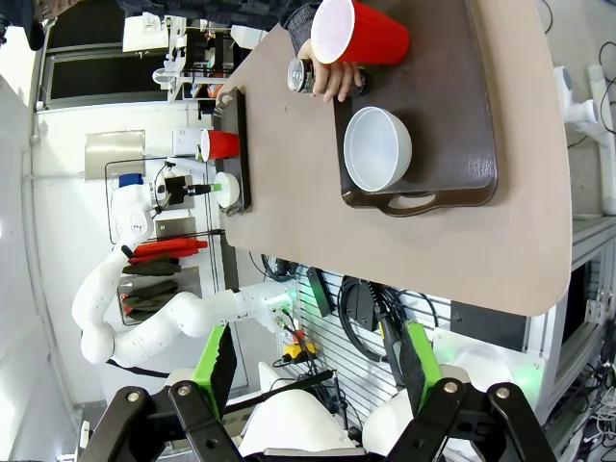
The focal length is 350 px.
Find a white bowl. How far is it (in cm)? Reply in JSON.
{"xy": [377, 139], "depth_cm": 48.1}
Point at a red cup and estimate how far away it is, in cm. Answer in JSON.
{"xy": [372, 34], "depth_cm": 36.9}
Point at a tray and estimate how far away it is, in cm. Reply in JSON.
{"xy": [437, 93], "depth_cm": 39.7}
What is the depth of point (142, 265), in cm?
404.3
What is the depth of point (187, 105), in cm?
417.9
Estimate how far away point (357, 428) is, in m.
0.912
